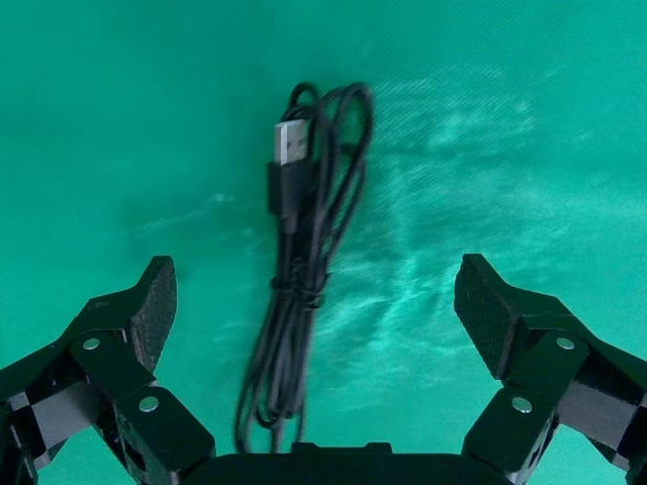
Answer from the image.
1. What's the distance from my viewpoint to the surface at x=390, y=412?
I'd estimate 174 mm.
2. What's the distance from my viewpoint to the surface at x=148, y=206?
I'd estimate 135 mm.
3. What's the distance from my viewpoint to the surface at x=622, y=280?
I'd estimate 177 mm.
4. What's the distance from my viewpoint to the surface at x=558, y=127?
I'd estimate 156 mm.
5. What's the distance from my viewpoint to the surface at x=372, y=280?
I'd estimate 157 mm.
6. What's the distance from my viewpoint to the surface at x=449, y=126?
I'd estimate 148 mm.
